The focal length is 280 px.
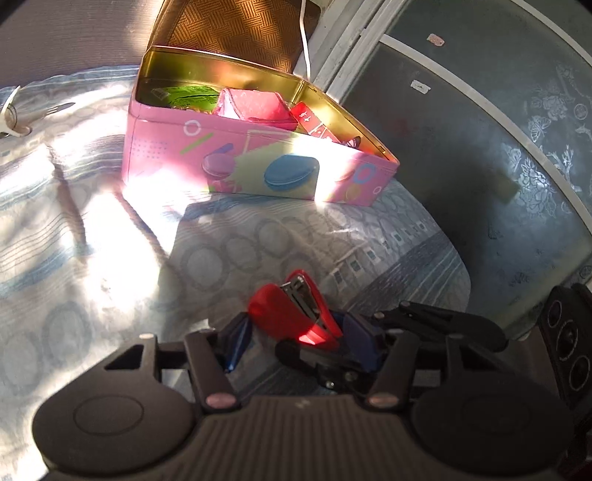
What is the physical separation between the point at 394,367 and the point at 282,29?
24.10 inches

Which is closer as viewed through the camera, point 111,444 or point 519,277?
point 111,444

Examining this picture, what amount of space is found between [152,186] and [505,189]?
567 millimetres

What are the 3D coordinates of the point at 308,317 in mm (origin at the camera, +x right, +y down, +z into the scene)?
(4, 39, 167)

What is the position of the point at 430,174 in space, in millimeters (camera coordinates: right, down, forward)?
(266, -164, 510)

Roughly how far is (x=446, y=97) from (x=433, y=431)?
577 millimetres

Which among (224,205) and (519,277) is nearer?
(224,205)

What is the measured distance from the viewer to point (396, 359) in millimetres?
78

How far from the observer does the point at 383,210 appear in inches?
14.20

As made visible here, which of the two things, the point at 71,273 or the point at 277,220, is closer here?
the point at 71,273

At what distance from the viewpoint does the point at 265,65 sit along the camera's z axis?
499mm

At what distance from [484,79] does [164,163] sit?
1.830 ft

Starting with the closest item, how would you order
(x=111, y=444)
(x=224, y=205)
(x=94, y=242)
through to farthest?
(x=111, y=444) → (x=94, y=242) → (x=224, y=205)

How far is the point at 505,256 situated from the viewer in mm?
457

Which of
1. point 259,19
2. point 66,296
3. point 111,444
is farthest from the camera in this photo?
point 259,19

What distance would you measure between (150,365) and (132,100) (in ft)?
0.595

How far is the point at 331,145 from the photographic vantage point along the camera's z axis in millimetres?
238

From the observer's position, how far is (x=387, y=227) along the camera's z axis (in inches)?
12.71

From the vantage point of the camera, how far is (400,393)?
0.200 feet

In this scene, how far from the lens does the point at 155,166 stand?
0.593 feet

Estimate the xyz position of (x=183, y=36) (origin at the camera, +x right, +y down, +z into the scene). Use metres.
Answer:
(-0.196, -0.359, 0.316)

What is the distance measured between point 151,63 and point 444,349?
1.644ft

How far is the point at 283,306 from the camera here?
161mm
